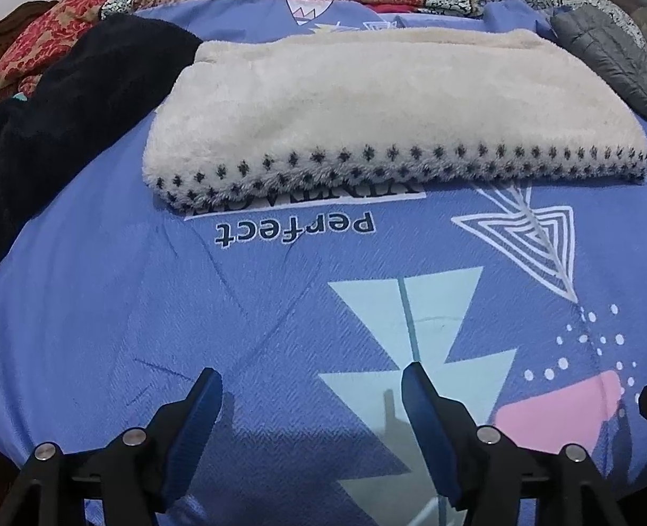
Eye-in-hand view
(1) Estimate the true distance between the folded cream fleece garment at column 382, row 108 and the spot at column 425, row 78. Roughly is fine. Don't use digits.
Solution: fifty-seven millimetres
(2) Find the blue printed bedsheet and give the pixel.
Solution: column 148, row 299
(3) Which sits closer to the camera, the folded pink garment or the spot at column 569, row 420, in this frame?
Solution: no folded pink garment in this image
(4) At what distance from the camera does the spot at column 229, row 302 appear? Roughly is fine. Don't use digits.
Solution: one hundred eighty-two millimetres
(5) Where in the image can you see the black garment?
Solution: column 59, row 124
